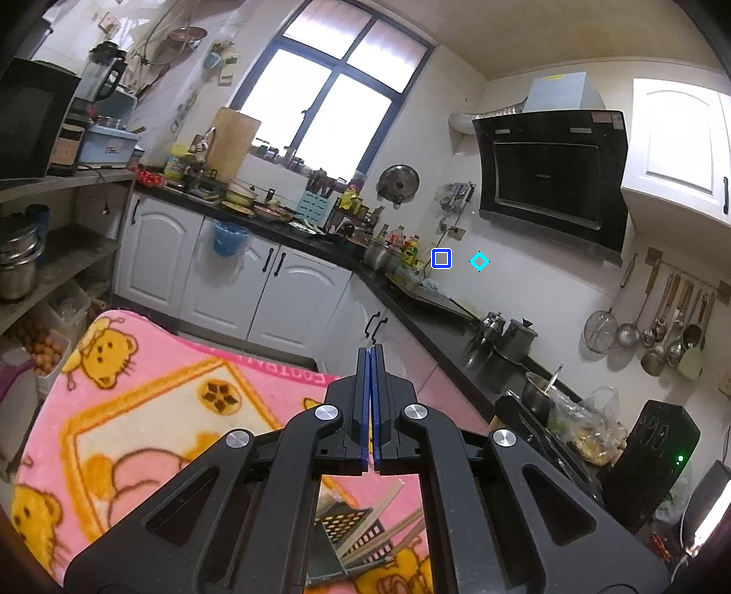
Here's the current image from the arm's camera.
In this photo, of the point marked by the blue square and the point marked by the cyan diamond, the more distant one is the point marked by the blue square.
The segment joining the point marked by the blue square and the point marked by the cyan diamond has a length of 33 centimetres.
